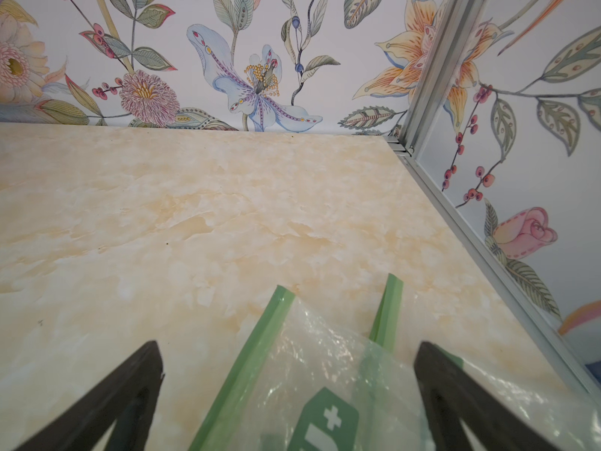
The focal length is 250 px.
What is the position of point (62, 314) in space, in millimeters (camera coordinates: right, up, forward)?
(-177, -61, 183)

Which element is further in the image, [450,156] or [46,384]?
[450,156]

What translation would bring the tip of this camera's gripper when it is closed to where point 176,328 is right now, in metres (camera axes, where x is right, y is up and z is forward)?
(-0.089, -0.024, 0.090)

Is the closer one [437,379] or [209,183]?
[437,379]

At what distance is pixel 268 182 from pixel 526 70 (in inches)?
12.95

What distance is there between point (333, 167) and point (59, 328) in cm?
32.6

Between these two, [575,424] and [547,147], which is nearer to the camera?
[575,424]

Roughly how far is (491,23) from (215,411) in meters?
0.51

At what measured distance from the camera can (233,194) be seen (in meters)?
0.30

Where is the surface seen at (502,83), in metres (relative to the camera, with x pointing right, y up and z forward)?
(0.259, 0.170, 0.327)

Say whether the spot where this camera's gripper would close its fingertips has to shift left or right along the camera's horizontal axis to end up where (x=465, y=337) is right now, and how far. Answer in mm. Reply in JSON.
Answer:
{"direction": "right", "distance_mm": 135}

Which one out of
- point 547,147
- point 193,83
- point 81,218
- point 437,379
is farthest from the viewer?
point 193,83

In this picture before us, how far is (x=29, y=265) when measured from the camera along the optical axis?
0.675ft

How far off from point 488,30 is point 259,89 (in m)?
0.33

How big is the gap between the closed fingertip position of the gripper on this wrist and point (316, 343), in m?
0.10

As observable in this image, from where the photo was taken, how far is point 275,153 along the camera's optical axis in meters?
0.37

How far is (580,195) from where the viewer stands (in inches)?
10.01

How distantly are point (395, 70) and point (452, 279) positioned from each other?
0.34m

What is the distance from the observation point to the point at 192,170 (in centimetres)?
32.3

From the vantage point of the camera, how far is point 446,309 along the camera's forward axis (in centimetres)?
22.5

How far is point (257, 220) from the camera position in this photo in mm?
273

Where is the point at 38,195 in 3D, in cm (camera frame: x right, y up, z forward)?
(-28.4, 3.0, 26.2)

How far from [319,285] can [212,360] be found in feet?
0.33

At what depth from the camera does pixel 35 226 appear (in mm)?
234

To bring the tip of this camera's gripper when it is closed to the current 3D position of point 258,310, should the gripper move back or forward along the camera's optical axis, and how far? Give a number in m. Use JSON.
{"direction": "forward", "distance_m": 0.107}

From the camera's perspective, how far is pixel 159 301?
199mm

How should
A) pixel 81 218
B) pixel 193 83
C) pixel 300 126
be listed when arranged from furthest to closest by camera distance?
pixel 300 126, pixel 193 83, pixel 81 218
